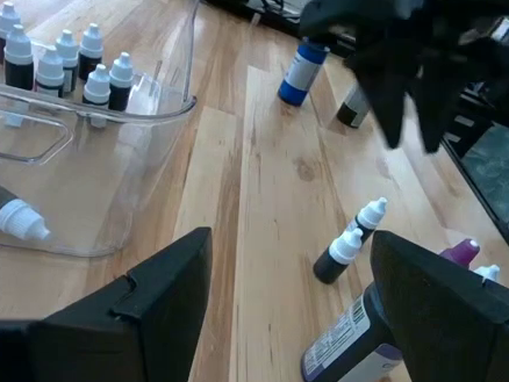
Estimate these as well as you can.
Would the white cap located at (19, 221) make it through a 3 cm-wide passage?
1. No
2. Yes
2
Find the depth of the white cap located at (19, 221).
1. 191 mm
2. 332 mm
1
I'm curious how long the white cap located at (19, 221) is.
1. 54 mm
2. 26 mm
2
